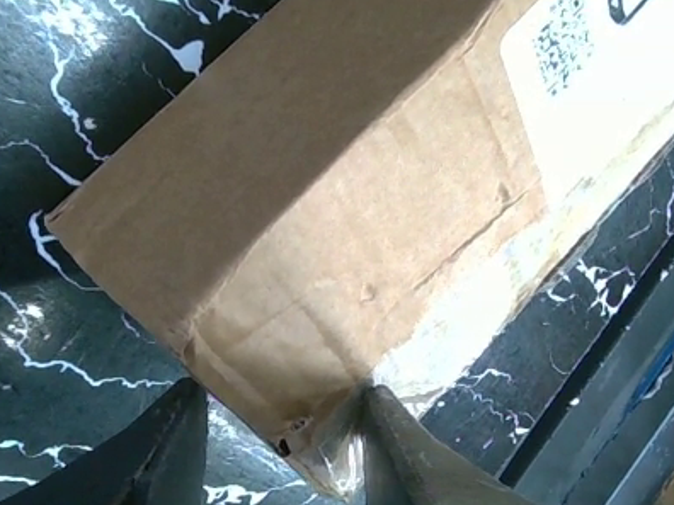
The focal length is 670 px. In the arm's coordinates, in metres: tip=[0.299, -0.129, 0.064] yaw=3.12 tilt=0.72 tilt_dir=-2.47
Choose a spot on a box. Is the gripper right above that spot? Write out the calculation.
Box: at (331, 221)
Spot straight below the gripper: (285, 399)
Gap right in the image ≈ -0.001 m
Gap up in the image ≈ 0.045 m
Image right, in the arm's axes = (cos(yaw), sin(yaw)) = (cos(3.12), sin(3.12)) = (-1.000, 0.022)
Image up, in the arm's axes = (-sin(yaw), cos(yaw)) = (-0.022, -1.000)
Move = gap right × image right + gap up × image up = -0.001 × (-1.000, 0.022) + 0.045 × (-0.022, -1.000) = (0.000, -0.045) m
New position = tip + move = (0.299, -0.129) + (0.000, -0.045) = (0.299, -0.174) m
Length of the move = √(0.000² + (-0.045)²) = 0.045 m
Lined up (within 0.02 m)? 0.045 ≥ 0.02, so no
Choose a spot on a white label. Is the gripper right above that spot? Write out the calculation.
White label: at (628, 34)
Spot straight below the gripper: (285, 399)
Gap right in the image ≈ 0.072 m
Gap up in the image ≈ 0.077 m
Image right, in the arm's axes = (cos(yaw), sin(yaw)) = (cos(3.12), sin(3.12)) = (-1.000, 0.022)
Image up, in the arm's axes = (-sin(yaw), cos(yaw)) = (-0.022, -1.000)
Move = gap right × image right + gap up × image up = 0.072 × (-1.000, 0.022) + 0.077 × (-0.022, -1.000) = (-0.074, -0.075) m
New position = tip + move = (0.299, -0.129) + (-0.074, -0.075) = (0.225, -0.204) m
Length of the move = √((-0.074)² + (-0.075)²) = 0.105 m
Lined up (within 0.02 m)? 0.105 ≥ 0.02, so no
